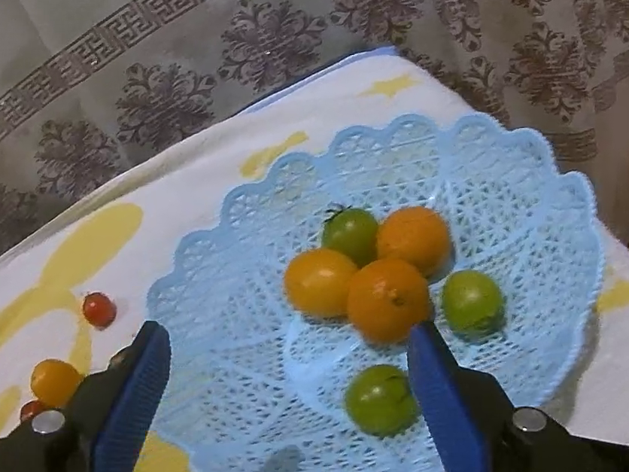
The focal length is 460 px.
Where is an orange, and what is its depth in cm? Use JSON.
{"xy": [387, 292], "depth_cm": 19.4}
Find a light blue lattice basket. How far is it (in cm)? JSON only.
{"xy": [253, 401], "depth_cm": 20.8}
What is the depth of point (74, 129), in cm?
57.6
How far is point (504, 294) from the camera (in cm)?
19.4
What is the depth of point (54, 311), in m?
0.408
